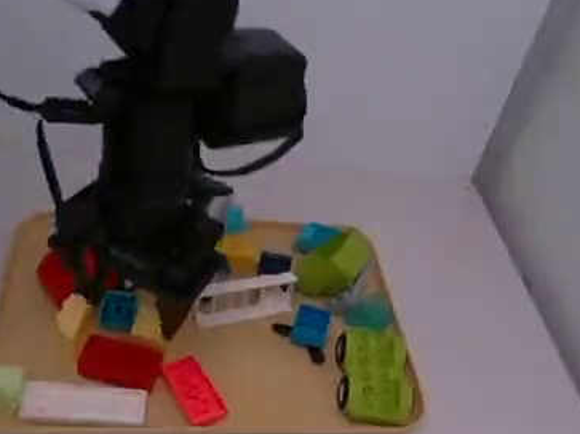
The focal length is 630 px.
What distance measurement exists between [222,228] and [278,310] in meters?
0.182

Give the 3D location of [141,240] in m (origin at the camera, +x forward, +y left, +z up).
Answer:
(0.412, 0.099, -0.015)

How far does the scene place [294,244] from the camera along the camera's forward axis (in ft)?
2.260

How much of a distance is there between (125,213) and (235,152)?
0.426 m

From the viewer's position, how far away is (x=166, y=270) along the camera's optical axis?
40.7 centimetres

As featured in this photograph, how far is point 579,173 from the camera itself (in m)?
0.687

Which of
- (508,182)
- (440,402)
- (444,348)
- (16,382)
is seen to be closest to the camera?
(16,382)

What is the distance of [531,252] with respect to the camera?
75.2cm

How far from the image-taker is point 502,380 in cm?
59.8

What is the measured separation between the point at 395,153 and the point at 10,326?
514mm

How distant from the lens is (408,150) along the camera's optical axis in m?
0.828

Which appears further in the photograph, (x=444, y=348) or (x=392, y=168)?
(x=392, y=168)

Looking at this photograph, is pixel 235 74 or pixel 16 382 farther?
pixel 16 382

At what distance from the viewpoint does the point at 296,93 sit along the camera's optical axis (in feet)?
1.344

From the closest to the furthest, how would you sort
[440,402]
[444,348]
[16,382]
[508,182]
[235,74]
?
[235,74] → [16,382] → [440,402] → [444,348] → [508,182]

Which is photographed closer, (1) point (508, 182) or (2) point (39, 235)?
(2) point (39, 235)

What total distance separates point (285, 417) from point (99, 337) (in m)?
0.170

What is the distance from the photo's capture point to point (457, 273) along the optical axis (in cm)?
71.1

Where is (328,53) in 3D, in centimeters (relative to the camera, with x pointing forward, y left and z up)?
(73.6, -4.2, 18.4)

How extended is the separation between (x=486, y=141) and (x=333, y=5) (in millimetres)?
276

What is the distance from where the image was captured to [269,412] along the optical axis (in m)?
0.516

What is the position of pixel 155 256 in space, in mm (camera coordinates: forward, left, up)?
(412, 89, -26)
